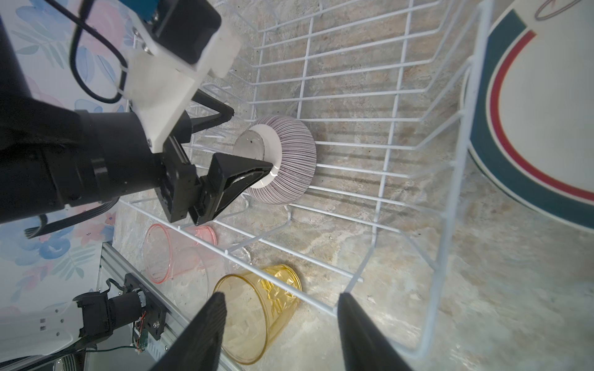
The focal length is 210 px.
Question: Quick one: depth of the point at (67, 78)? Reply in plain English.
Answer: Roughly 57.1 cm from the viewpoint.

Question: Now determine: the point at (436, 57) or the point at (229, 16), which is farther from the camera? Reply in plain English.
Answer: I'd go with the point at (229, 16).

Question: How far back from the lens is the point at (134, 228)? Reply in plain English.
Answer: 56.0 cm, roughly.

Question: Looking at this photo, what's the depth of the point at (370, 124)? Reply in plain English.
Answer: Looks like 24.2 cm.

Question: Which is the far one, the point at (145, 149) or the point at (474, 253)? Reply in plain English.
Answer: The point at (474, 253) lies farther out.

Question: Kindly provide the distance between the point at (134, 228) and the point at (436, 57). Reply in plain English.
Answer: Looks like 69.2 cm.

